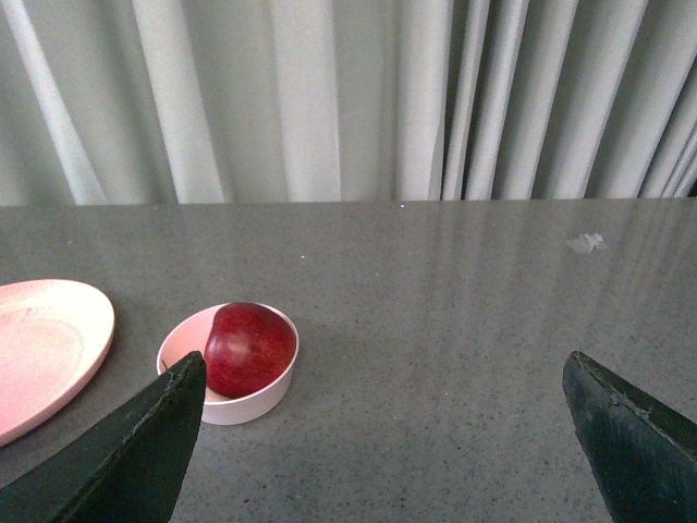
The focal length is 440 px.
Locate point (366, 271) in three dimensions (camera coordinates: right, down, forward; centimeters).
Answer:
(2.3, 0.7, 55.7)

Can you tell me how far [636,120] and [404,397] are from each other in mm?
578

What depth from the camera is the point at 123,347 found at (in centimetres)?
44.2

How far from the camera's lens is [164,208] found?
73.0 cm

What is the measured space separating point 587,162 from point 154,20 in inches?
26.14

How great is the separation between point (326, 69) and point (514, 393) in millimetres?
481

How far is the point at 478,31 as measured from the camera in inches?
22.09

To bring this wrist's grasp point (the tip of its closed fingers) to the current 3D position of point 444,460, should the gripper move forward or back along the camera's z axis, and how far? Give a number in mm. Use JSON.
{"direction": "forward", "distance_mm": 235}

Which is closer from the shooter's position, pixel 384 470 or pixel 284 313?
pixel 384 470

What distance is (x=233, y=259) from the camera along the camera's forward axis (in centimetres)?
58.6

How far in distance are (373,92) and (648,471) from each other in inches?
25.59

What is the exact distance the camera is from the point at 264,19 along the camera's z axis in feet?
1.954

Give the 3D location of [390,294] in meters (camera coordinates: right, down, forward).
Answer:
(0.049, 0.033, 0.516)

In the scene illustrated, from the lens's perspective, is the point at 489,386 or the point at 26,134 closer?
the point at 489,386

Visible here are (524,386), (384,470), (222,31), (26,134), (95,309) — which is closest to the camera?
(384,470)

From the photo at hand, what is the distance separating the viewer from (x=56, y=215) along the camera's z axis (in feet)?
2.320

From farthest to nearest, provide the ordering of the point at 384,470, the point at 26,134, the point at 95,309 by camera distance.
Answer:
the point at 26,134 > the point at 95,309 > the point at 384,470

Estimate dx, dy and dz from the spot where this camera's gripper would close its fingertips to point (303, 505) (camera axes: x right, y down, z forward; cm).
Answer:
(-4.0, 14.7, 20.6)

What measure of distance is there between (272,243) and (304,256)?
61mm

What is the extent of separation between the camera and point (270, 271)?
559mm

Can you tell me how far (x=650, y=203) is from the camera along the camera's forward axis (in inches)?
29.08

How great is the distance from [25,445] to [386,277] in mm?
390

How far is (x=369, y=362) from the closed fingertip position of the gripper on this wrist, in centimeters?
33.2

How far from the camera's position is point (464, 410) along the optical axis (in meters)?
0.375

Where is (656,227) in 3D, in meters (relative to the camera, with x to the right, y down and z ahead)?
(0.473, -0.061, 0.661)

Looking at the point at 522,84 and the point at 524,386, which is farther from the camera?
the point at 522,84

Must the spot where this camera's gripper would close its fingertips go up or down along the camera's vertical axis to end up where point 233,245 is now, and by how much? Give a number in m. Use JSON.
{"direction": "up", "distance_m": 0.052}
